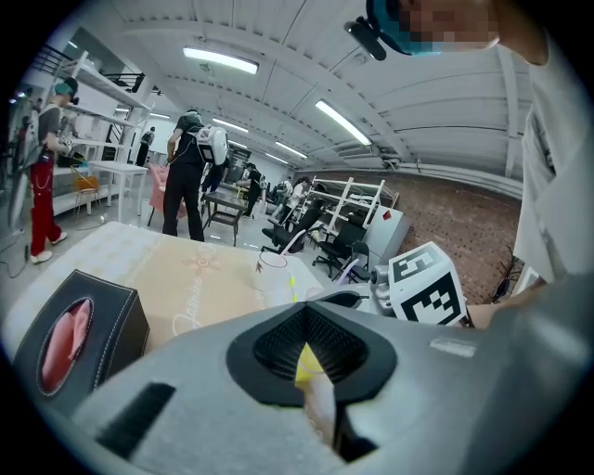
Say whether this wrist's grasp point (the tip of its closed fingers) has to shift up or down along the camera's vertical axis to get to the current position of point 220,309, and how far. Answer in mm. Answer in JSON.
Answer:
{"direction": "down", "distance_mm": 103}

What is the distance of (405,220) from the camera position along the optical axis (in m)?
2.169

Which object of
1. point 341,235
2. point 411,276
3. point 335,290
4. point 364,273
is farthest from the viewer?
point 341,235

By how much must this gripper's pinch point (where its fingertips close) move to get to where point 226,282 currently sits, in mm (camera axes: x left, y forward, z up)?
(204, 225, -71)

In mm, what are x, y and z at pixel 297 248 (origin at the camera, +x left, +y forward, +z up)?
(57, 1938, -176)

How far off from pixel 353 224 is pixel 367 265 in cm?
86.7

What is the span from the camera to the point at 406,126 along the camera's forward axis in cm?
166.3

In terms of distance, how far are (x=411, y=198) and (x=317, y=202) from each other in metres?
2.188

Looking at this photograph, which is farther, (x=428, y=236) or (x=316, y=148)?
(x=316, y=148)

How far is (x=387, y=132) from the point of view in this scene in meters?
1.933

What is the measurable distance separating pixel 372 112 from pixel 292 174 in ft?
13.094

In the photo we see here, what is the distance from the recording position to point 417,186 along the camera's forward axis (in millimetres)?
2343

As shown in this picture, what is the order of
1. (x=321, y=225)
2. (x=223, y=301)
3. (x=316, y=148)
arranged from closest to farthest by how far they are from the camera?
(x=223, y=301), (x=321, y=225), (x=316, y=148)

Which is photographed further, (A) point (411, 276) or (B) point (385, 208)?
(B) point (385, 208)

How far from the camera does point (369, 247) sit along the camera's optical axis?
248.0 centimetres

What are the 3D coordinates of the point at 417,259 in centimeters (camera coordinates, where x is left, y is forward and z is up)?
(-12.8, 12.9, -2.7)

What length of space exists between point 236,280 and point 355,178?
4.447m

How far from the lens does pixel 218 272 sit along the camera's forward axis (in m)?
0.355

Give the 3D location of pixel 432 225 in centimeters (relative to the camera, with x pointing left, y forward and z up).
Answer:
(-237.2, 201.5, 17.5)

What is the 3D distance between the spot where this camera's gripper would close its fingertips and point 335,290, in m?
0.107

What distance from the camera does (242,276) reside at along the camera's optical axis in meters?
0.389

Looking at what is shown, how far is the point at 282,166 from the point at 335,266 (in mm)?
4540

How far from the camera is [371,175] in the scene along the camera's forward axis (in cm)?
343.1

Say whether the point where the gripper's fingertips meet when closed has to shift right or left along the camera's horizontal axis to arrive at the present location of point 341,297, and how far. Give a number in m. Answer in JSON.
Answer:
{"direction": "right", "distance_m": 0.049}

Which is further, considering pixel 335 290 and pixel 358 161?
pixel 358 161

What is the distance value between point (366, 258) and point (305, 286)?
95.78 inches

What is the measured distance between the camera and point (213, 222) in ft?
8.157
